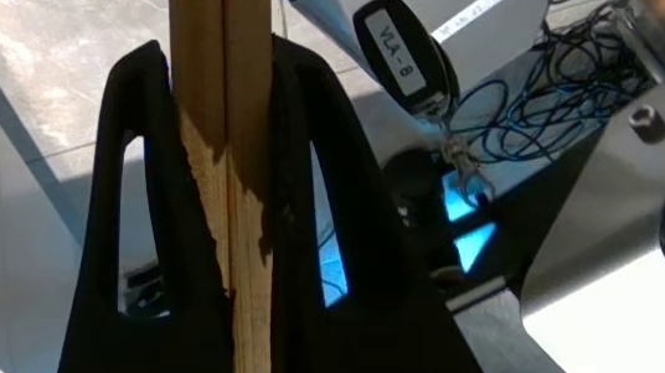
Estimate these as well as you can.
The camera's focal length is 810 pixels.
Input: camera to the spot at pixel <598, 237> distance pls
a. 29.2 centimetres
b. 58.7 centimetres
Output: a
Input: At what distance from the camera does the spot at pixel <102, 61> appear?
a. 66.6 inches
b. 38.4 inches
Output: b
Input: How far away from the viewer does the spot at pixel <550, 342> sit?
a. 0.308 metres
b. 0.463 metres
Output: a
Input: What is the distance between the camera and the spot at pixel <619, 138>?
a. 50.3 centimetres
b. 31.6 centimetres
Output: b
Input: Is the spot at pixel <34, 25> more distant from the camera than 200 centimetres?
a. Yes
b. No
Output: b
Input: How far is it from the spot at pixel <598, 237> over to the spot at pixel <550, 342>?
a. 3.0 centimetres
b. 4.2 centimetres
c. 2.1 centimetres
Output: b
